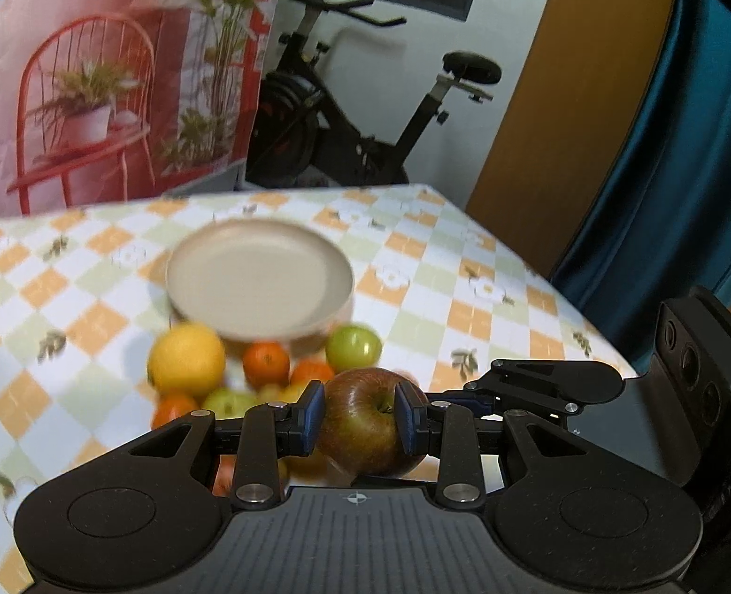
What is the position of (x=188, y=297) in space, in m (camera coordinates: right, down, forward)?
(-0.173, 0.000, 0.314)

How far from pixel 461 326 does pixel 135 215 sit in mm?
457

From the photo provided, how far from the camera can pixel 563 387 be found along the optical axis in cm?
17.3

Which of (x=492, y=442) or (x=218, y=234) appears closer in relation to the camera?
(x=492, y=442)

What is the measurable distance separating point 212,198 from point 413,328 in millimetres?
355

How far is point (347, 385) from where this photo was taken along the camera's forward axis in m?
0.162

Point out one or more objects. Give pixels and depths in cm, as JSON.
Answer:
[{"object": "printed pink backdrop", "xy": [107, 83], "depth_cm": 56.2}, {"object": "empty beige plate", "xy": [259, 281], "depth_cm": 36.5}, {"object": "green apple", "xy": [354, 349], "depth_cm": 28.4}, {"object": "yellow fruit", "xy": [187, 360], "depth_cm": 22.0}, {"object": "exercise bike", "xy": [334, 146], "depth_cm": 129.4}, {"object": "dark red apple", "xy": [365, 426], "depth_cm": 14.8}]

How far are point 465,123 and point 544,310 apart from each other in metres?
1.141

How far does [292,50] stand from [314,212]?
3.386 ft

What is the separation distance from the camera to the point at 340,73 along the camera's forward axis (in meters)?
1.356

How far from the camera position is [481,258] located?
533 millimetres

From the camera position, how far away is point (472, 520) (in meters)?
0.051

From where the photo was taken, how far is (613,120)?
2.082 feet

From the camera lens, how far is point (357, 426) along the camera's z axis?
148 mm

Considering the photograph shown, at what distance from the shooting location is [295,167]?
1385 millimetres

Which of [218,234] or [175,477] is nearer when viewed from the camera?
[175,477]

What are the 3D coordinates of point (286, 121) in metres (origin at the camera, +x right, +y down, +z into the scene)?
(-0.309, -0.701, 1.254)

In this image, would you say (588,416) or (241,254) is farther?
(241,254)
